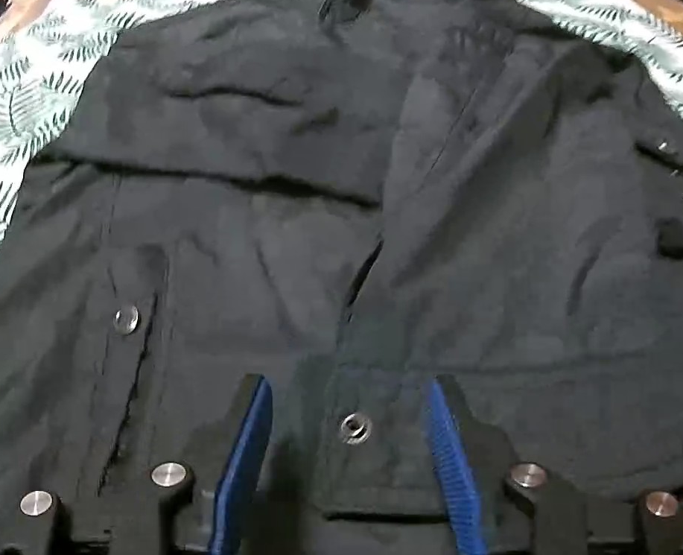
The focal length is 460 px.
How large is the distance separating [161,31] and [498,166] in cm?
36.7

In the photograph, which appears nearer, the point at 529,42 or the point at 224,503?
the point at 224,503

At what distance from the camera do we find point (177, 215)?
9.06 inches

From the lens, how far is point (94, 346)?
175mm

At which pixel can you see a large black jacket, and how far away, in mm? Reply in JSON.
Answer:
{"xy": [361, 194], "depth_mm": 228}

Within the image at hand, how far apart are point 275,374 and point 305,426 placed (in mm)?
25

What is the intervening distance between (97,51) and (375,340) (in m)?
0.484

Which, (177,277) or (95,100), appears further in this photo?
(95,100)

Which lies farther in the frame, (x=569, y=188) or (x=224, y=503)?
(x=569, y=188)

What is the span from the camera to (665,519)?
2.31 inches

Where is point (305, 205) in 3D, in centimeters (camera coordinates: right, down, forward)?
(-1.8, -3.6, 23.0)

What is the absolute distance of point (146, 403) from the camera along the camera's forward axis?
0.513 feet

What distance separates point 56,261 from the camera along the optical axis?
20.9 cm

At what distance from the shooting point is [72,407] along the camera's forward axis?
153 millimetres

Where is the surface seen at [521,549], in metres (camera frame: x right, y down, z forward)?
(0.030, 0.045, 0.063)

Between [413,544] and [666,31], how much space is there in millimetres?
683

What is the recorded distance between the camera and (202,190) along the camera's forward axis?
242 millimetres

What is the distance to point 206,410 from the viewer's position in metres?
0.153
